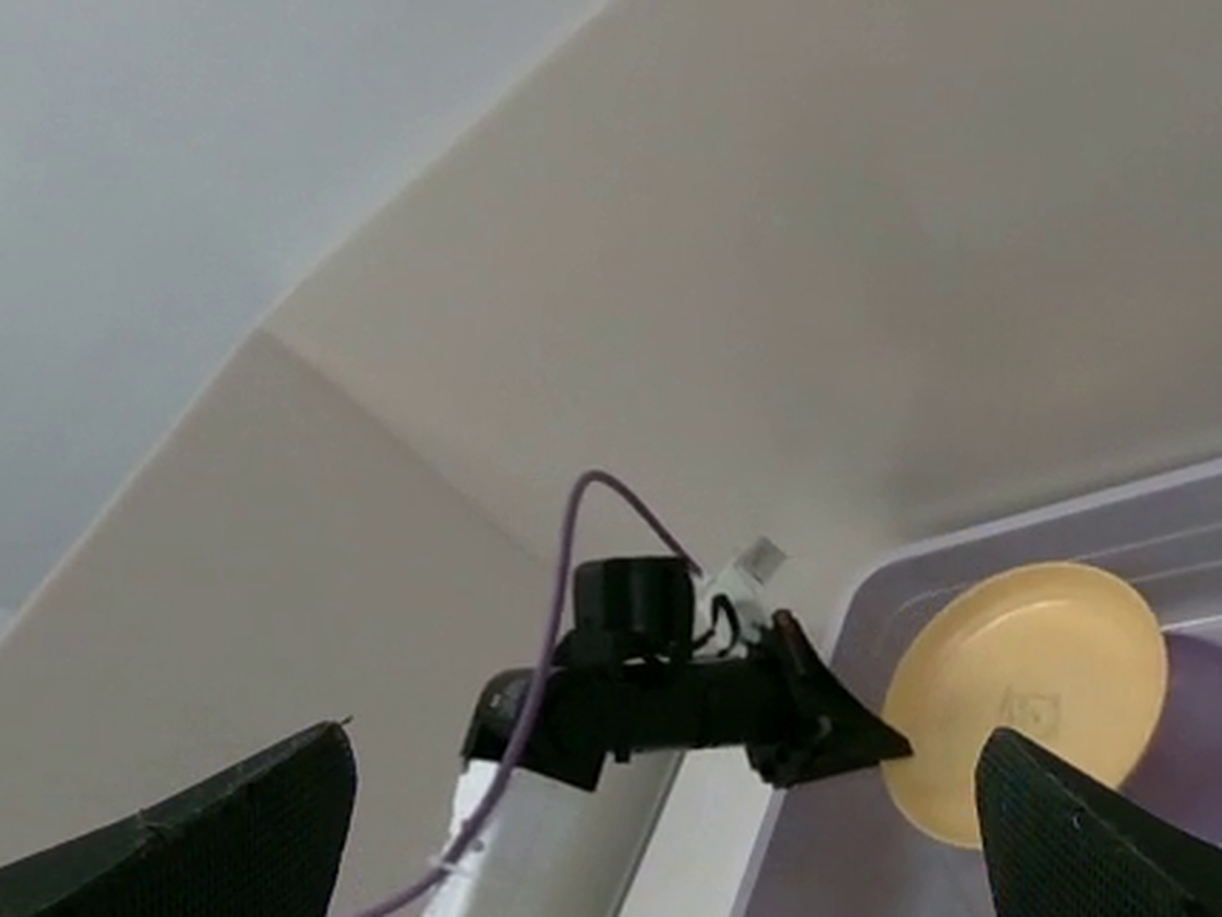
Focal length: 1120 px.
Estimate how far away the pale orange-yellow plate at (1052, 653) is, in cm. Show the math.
True size: about 17.8 cm
Opposite edges: (911, 741), (1163, 635)
Apparent size = sqrt((1163 - 911)^2 + (741 - 635)^2) = 273 px
Depth = focal length * true size / apparent size = 1120 * 17.8 / 273 = 73.0 cm
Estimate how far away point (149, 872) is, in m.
0.095
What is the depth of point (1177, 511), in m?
0.732
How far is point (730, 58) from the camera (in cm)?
61.0
